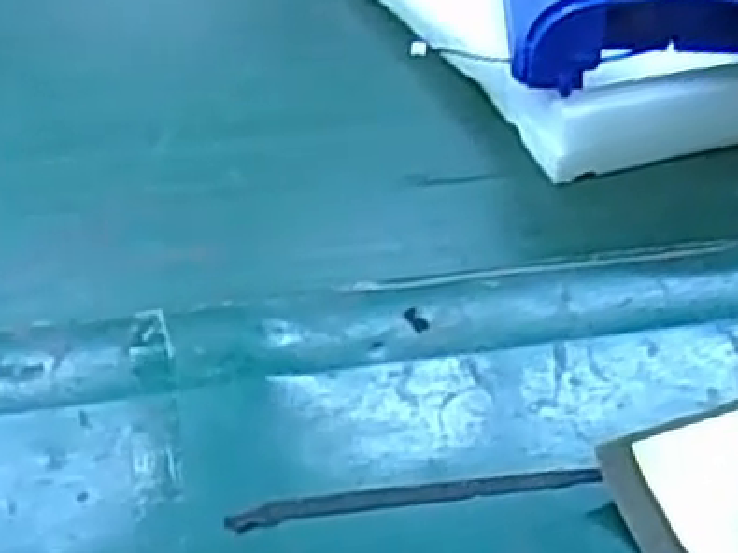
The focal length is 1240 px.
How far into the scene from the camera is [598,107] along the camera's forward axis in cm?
61.9

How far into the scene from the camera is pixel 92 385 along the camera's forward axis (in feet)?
1.728

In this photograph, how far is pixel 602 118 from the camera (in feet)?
2.042

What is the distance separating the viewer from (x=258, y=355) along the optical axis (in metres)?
0.539

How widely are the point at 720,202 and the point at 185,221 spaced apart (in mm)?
270

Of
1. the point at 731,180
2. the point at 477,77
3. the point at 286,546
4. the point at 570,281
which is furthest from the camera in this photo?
the point at 477,77

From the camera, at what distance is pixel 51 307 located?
0.566 metres

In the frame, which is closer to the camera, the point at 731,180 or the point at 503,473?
the point at 503,473

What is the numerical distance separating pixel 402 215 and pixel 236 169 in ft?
0.304

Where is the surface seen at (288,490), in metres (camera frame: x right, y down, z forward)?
(-0.030, 0.082, 0.480)

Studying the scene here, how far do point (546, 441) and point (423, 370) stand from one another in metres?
0.065

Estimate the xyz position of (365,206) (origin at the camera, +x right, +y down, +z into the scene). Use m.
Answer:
(-0.001, -0.036, 0.641)

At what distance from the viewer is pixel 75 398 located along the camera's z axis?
52.2cm

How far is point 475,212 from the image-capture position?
0.634 meters

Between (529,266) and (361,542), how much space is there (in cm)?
17.4

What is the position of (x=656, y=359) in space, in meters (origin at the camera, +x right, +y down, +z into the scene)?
(0.125, 0.036, 0.527)

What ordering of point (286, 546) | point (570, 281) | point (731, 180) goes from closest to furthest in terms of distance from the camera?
point (286, 546) → point (570, 281) → point (731, 180)

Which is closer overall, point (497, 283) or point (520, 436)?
point (520, 436)

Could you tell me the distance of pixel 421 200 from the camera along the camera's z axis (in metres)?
0.642

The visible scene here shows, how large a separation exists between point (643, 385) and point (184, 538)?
0.196 meters

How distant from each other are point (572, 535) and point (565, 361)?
93mm

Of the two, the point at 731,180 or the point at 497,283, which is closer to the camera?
the point at 497,283

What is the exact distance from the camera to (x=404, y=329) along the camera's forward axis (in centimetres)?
54.8
